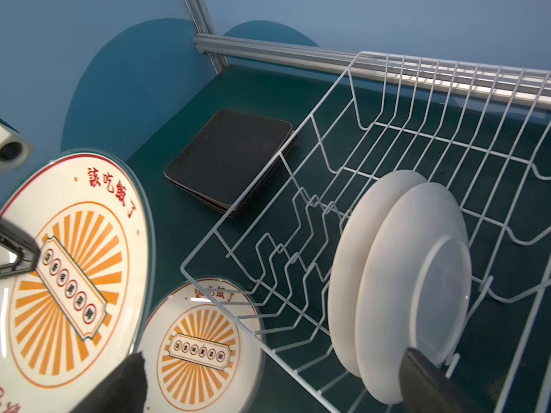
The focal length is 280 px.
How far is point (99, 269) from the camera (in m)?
0.199
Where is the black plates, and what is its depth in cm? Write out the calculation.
Pixel: (231, 159)
Edge pixels: (192, 194), (260, 116)
Apparent size = sqrt((260 - 192)^2 + (194 - 116)^2) = 103 px
Real size: about 20.7 cm
Depth = focal length * real size / apparent size = 280 * 20.7 / 103 = 56.3 cm
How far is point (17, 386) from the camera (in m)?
0.194
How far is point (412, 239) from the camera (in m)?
0.231
